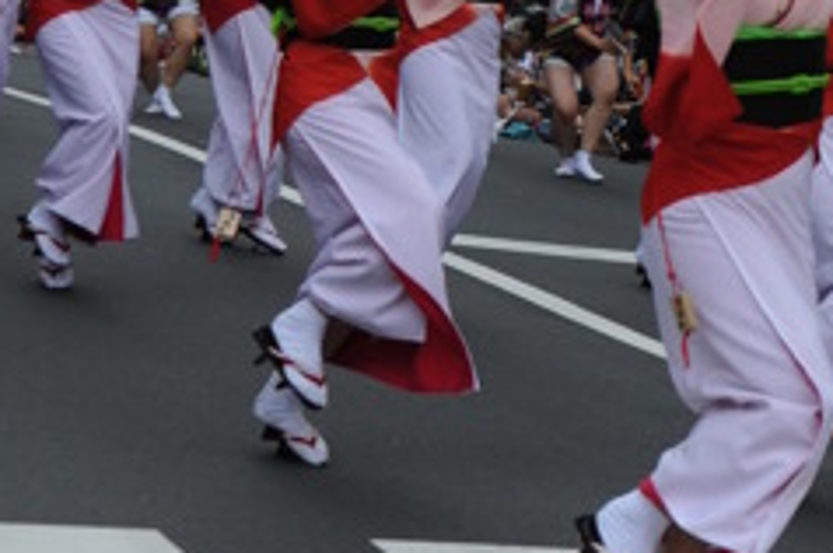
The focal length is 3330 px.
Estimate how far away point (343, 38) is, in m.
10.117
